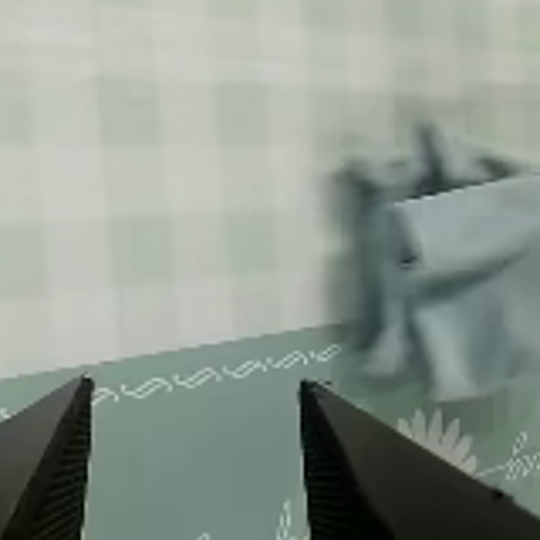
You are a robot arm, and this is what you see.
what is distance of the spot at pixel (248,227) to the camera
Reply in plain English. The estimated depth of the spot at pixel (248,227) from the camera is 0.492 m.
When you look at this photo, can you tell me which of the two, the spot at pixel (406,318) or the spot at pixel (153,504), is positioned farther away from the camera that took it? Reply in plain English. Given the spot at pixel (406,318) and the spot at pixel (153,504), the farther one from the lens is the spot at pixel (406,318).
Checking: how far is the spot at pixel (399,335) from my camera right now? Reply in plain English. The camera sees the spot at pixel (399,335) at a depth of 0.567 m.
